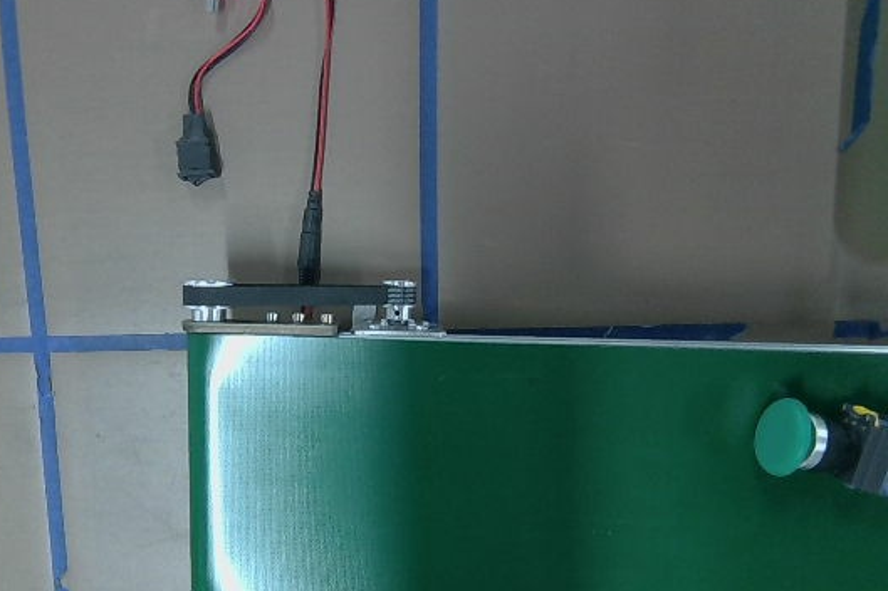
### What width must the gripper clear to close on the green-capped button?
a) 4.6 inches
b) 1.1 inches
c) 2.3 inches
b

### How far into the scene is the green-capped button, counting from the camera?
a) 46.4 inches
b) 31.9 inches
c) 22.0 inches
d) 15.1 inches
d

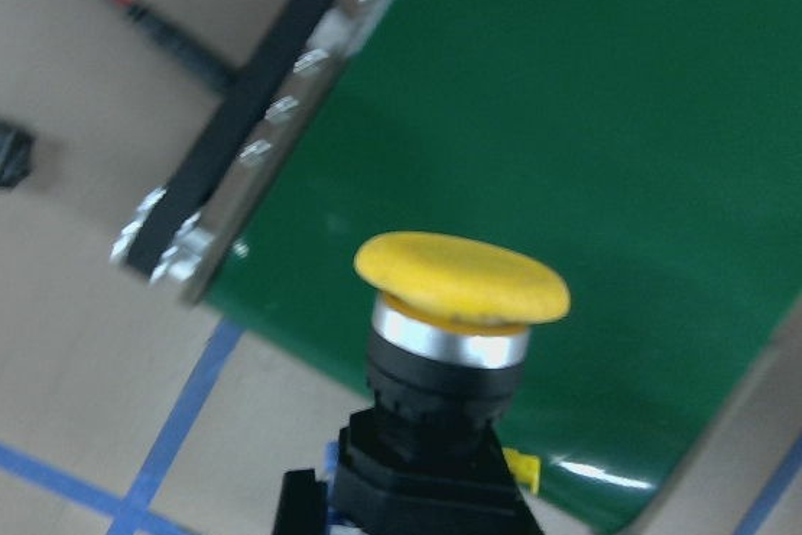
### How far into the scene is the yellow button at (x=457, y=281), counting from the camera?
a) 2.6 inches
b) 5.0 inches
b

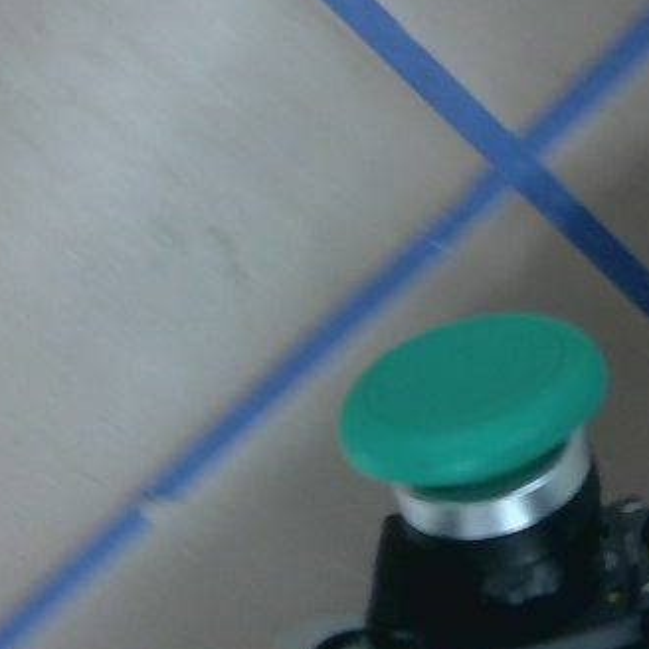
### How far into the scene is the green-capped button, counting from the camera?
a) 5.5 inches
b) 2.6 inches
a

